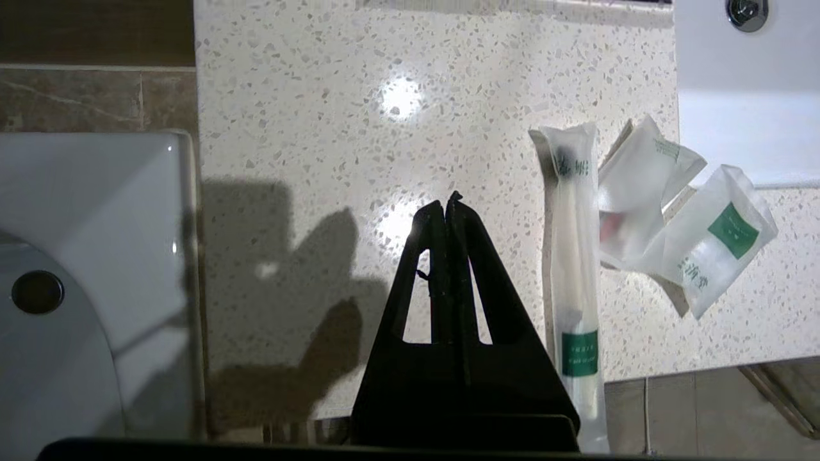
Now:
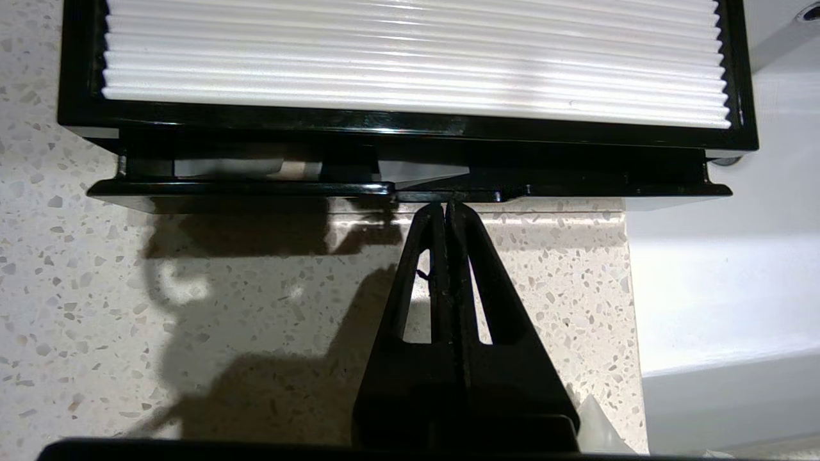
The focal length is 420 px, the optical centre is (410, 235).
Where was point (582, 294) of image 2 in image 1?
[640, 60]
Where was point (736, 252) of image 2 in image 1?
[752, 102]
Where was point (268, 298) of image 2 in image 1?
[437, 40]
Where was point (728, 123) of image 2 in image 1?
out of view
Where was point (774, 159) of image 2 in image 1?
[795, 24]
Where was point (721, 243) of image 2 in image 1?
[740, 94]
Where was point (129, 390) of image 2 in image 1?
[355, 89]
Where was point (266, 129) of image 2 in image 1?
out of view
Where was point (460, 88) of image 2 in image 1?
out of view
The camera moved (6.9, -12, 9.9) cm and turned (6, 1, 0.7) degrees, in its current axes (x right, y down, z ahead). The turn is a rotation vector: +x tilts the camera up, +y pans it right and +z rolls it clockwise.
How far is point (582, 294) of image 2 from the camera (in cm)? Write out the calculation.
Same point in image 1: (640, 60)
Lens distortion: small
Without the rotation = (640, 60) rotated by (-6, -1, -0.7) degrees = (621, 108)
Shift in y = 108 - 294 = -186 px
Pixels from centre = 108 - 235 = -127 px
Depth = (focal length * move down - pixels from centre * move ahead) / shift = (420 * (-12) - (-127) * 9.9) / (-186) = (-5040 - (-1257.3)) / (-186) = -3782.7 / (-186) = 20.3 cm
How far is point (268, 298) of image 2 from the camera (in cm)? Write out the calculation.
Same point in image 1: (437, 40)
Lens distortion: small
Without the rotation = (437, 40) rotated by (-6, -1, -0.7) degrees = (427, 91)
Shift in y = 91 - 298 = -207 px
Pixels from centre = 91 - 235 = -144 px
Depth = (focal length * move down - pixels from centre * move ahead) / shift = (420 * (-12) - (-144) * 9.9) / (-207) = (-5040 - (-1425.6)) / (-207) = -3614.4 / (-207) = 17.5 cm
